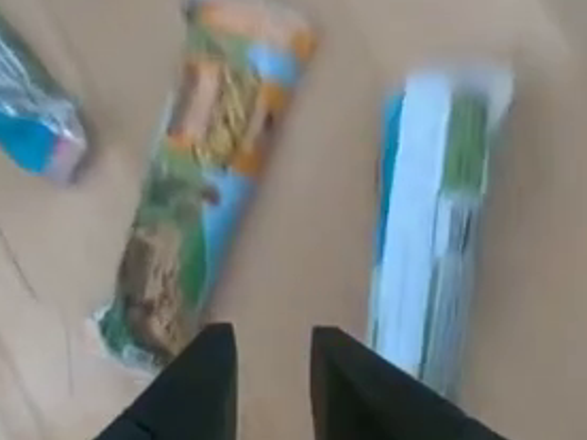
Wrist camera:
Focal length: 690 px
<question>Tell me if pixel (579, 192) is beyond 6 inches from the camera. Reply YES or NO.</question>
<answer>YES</answer>
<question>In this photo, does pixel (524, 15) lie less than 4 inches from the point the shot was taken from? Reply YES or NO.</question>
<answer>NO</answer>
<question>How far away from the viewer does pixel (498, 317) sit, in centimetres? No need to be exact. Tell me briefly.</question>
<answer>The estimated depth of pixel (498, 317) from the camera is 22 centimetres.</answer>
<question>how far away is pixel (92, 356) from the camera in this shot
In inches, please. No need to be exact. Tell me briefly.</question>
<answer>From where the picture was taken, pixel (92, 356) is about 10 inches away.</answer>
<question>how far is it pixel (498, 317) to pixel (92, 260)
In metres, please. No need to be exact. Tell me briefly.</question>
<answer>Pixel (92, 260) lies at a distance from pixel (498, 317) of about 0.14 metres.</answer>
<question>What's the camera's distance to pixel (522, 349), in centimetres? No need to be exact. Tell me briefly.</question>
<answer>Seen from the camera, pixel (522, 349) lies at a depth of 22 centimetres.</answer>
